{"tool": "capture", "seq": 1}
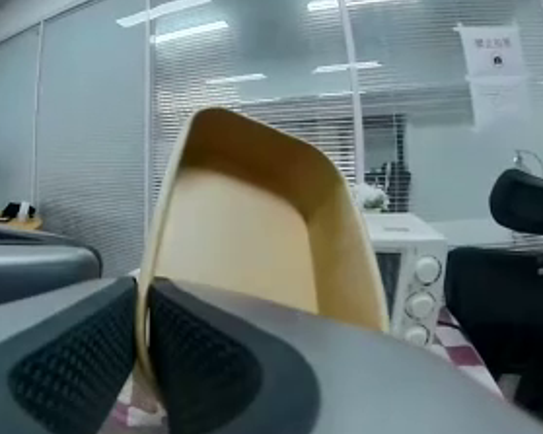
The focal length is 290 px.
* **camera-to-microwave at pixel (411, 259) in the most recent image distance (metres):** 0.54
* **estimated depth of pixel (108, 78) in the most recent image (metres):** 1.47
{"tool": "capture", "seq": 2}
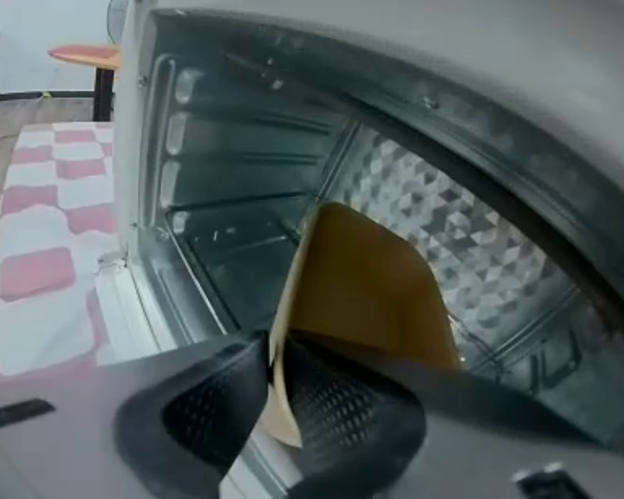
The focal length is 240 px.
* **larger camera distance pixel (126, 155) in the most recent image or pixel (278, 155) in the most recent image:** pixel (278, 155) in the most recent image
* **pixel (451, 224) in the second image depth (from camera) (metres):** 0.24
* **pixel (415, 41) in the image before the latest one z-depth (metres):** 1.20
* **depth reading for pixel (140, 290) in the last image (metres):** 0.19
